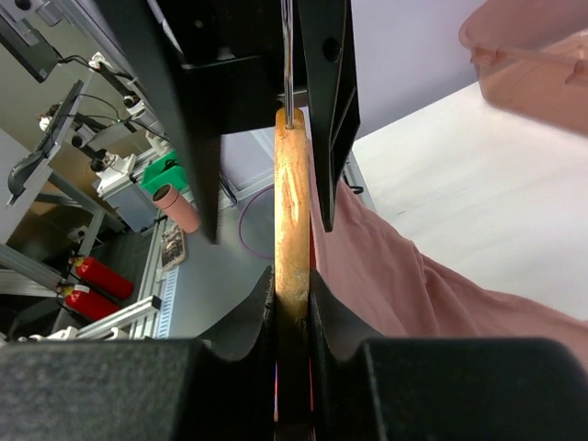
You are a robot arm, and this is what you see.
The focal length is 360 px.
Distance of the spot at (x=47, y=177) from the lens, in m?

Maybe 2.419 m.

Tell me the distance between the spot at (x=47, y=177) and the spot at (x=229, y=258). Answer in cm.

roughly 224.0 cm

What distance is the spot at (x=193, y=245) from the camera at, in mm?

Somewhere near 948 mm.

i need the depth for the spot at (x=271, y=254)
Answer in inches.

I'd say 30.9 in.

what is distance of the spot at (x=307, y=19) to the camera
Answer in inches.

Roughly 5.6 in from the viewpoint.

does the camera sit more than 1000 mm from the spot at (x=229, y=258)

No

